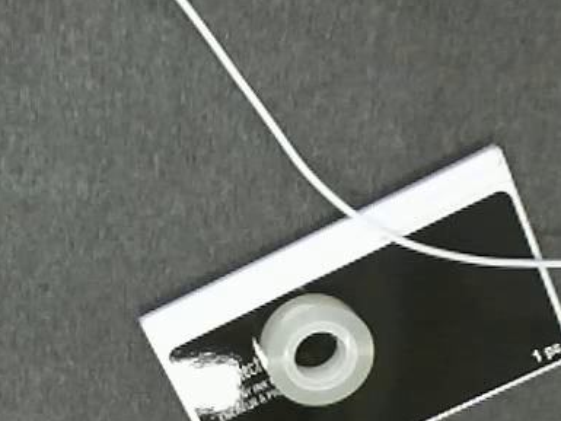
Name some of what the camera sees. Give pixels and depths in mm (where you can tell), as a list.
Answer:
- whitish translucent tape roll (350, 354): 547 mm
- white cable (241, 86)
- black-and-white box (437, 345): 568 mm

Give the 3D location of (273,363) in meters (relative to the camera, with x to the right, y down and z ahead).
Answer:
(-0.004, 0.077, 0.544)

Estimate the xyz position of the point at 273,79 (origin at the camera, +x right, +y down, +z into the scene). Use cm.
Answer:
(-0.5, -6.3, 53.5)

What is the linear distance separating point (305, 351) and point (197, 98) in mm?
140

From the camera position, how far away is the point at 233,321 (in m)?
0.55

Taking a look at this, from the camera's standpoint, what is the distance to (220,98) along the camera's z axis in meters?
0.53

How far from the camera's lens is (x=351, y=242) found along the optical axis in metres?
0.55

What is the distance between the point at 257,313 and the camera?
54.7cm

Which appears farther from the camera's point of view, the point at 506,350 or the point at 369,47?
the point at 506,350

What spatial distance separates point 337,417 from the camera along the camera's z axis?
1.864 feet

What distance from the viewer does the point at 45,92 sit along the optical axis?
516 millimetres

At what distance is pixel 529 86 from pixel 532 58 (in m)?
0.01

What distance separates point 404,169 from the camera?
0.56 metres

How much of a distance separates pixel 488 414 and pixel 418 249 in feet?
0.35

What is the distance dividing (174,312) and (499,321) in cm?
16.6

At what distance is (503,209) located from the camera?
1.838 ft
